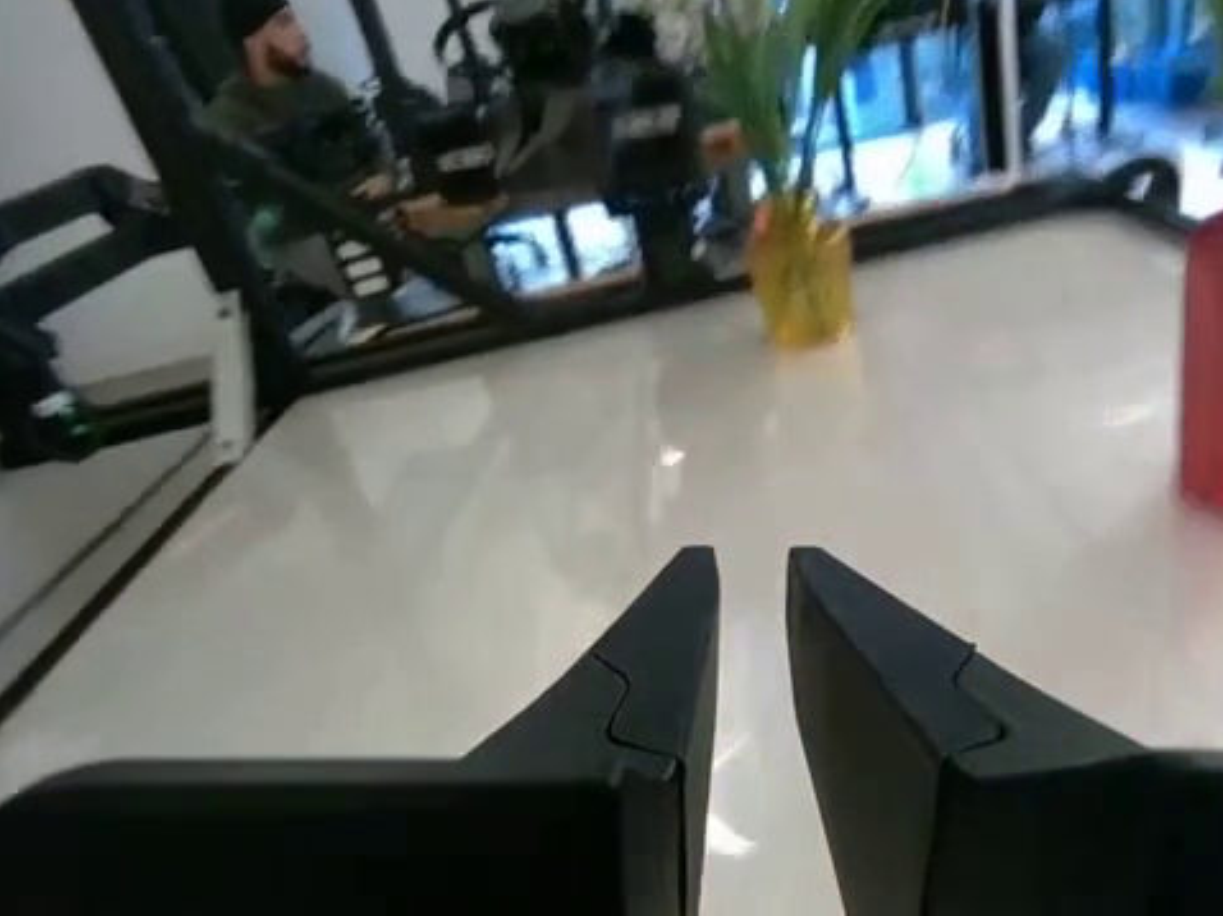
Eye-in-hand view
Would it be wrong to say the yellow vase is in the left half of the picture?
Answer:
yes
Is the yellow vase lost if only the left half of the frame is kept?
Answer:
yes
